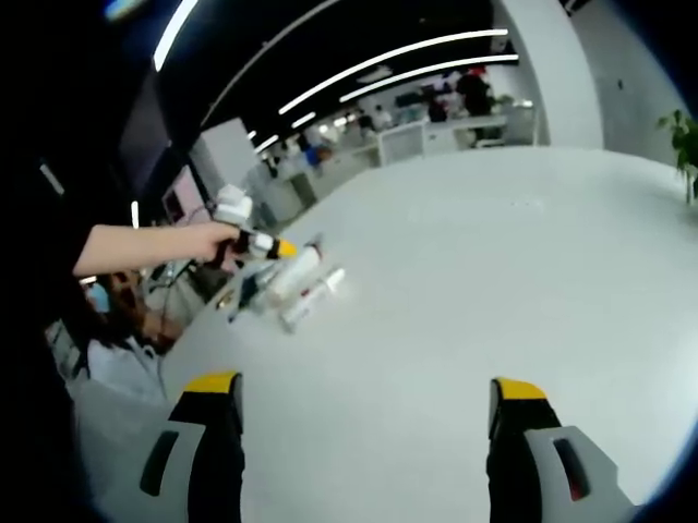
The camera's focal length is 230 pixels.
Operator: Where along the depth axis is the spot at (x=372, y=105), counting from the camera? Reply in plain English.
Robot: Along the camera's viewing axis, the spot at (x=372, y=105) is 4.128 meters out.
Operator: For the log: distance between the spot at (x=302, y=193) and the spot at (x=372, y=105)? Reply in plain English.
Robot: The Euclidean distance from the spot at (x=302, y=193) to the spot at (x=372, y=105) measures 2.650 meters.
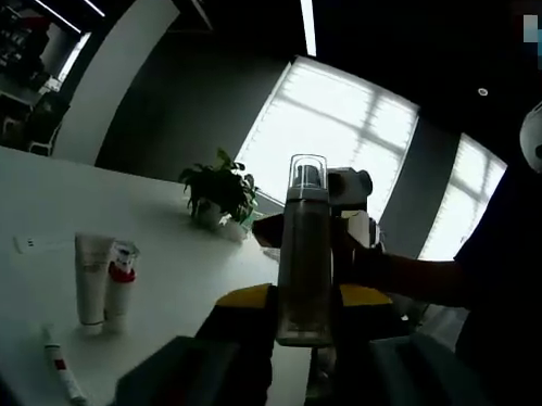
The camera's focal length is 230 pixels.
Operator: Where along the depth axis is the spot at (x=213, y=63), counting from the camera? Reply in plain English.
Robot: Along the camera's viewing axis, the spot at (x=213, y=63) is 2.698 meters out.
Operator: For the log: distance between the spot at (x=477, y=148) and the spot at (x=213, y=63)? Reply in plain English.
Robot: The Euclidean distance from the spot at (x=477, y=148) to the spot at (x=213, y=63) measures 3.769 meters.
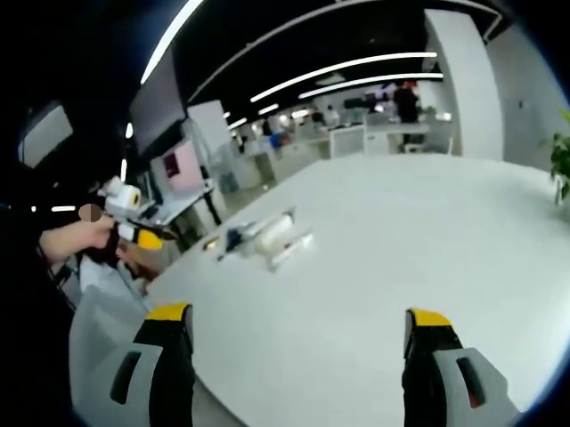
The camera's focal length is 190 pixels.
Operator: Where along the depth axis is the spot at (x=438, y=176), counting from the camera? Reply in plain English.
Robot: Along the camera's viewing axis, the spot at (x=438, y=176) is 0.544 meters out.
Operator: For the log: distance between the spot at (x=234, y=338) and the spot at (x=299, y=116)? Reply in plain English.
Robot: The Euclidean distance from the spot at (x=234, y=338) to the spot at (x=299, y=116) measures 5.645 meters.
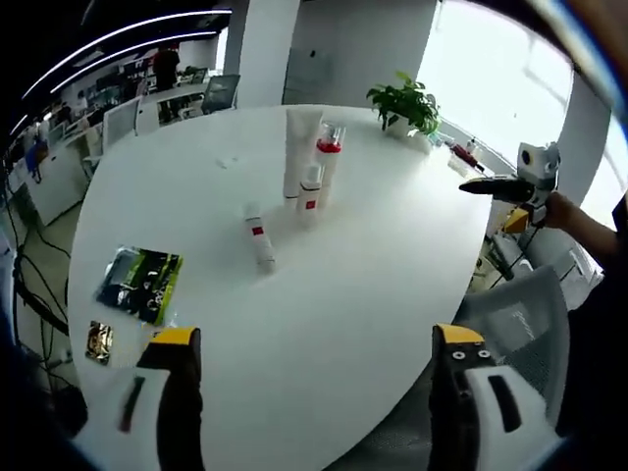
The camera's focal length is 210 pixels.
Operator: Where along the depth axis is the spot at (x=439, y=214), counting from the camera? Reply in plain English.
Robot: Along the camera's viewing axis, the spot at (x=439, y=214) is 0.492 meters out.
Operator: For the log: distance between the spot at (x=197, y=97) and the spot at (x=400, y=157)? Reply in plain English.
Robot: The Euclidean distance from the spot at (x=197, y=97) to the spot at (x=400, y=157) measures 3.056 meters.
